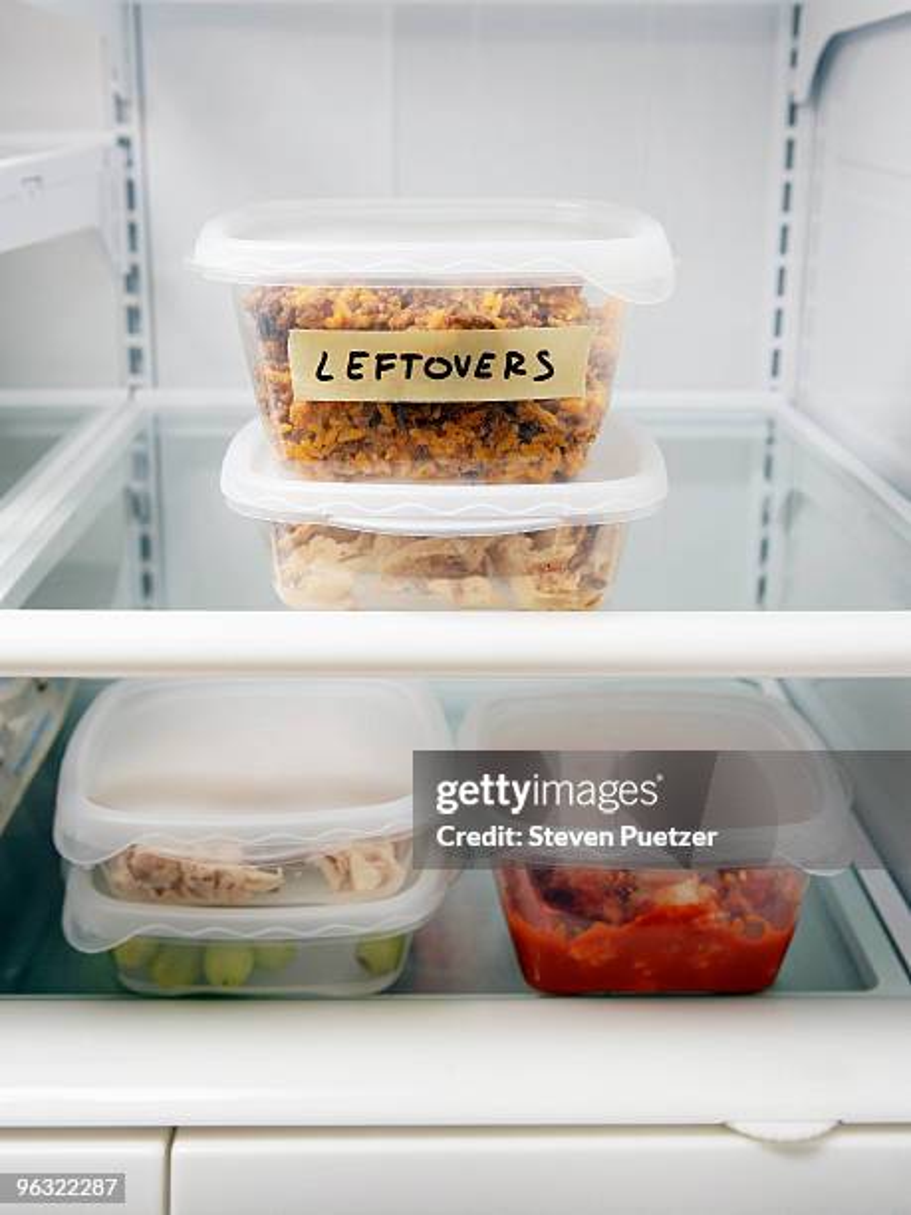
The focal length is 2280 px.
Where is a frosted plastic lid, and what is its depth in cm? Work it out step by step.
Pixel: (439, 243)
Edge pixels: (197, 239), (669, 247)
Size in pixels = sqrt((669 - 197)^2 + (247 - 239)^2) = 472 px
Actual size ≈ 16.9 cm
Depth = focal length * actual size / size in pixels = 2280 * 16.9 / 472 = 81.6 cm
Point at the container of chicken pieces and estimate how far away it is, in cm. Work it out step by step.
Pixel: (449, 533)
Edge pixels: (235, 509), (659, 505)
Size in pixels = sqrt((659 - 235)^2 + (509 - 505)^2) = 424 px
Actual size ≈ 15.2 cm
Depth = focal length * actual size / size in pixels = 2280 * 15.2 / 424 = 81.7 cm
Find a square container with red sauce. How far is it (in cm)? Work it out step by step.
Pixel: (651, 900)
Edge pixels: (620, 693), (679, 991)
Size in pixels = sqrt((679 - 620)^2 + (991 - 693)^2) = 304 px
Actual size ≈ 11.5 cm
Depth = focal length * actual size / size in pixels = 2280 * 11.5 / 304 = 86.2 cm
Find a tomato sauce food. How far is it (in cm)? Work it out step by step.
Pixel: (650, 926)
Edge pixels: (511, 926), (792, 926)
Size in pixels = 792 - 511 = 281 px
Actual size ≈ 10.6 cm
Depth = focal length * actual size / size in pixels = 2280 * 10.6 / 281 = 86.0 cm
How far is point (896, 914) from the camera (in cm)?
94.1
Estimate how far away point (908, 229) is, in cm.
97.3
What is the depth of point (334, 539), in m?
0.819
